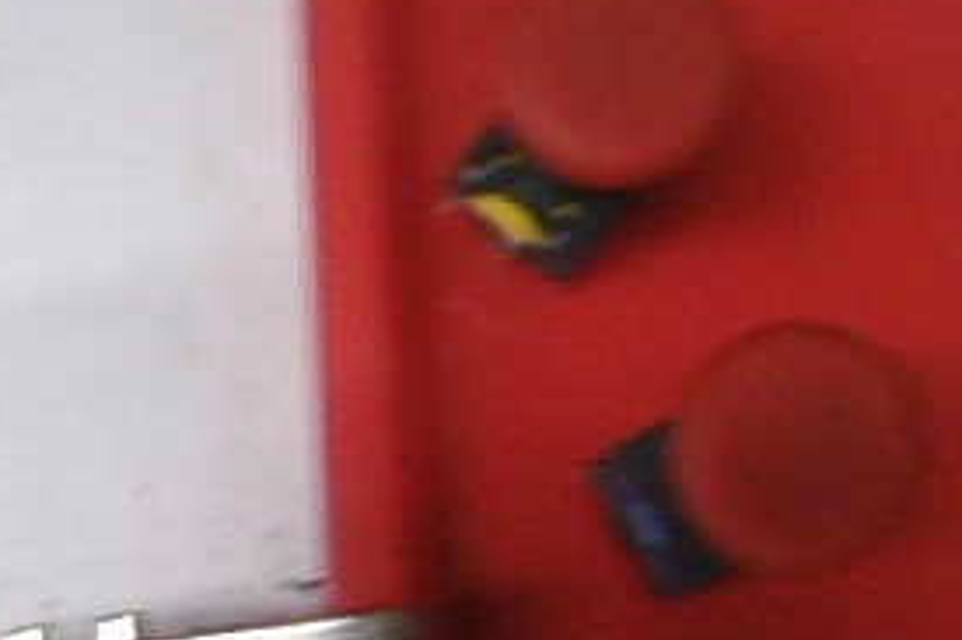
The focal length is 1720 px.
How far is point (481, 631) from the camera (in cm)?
31.8
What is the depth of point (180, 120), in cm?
33.7
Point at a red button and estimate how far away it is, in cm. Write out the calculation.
Position in the image: (624, 57)
Edge pixels: (501, 66), (743, 66)
Span in pixels = 743 - 501 = 242 px
True span ≈ 3.7 cm
Depth = focal length * true span / span in pixels = 1720 * 3.7 / 242 = 26.3 cm
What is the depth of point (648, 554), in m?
0.300
